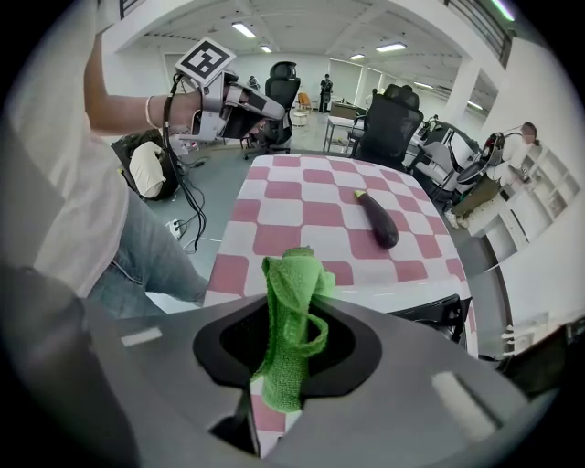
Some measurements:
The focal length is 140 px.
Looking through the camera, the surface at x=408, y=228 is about 10.6 inches away.
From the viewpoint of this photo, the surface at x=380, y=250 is 9.3 inches away.
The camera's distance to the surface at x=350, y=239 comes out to 9.8 inches.
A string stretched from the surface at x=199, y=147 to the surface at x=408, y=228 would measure 130.4 inches.
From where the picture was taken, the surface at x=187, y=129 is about 6.2 inches away.
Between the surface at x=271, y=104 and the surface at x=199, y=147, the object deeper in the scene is the surface at x=199, y=147.
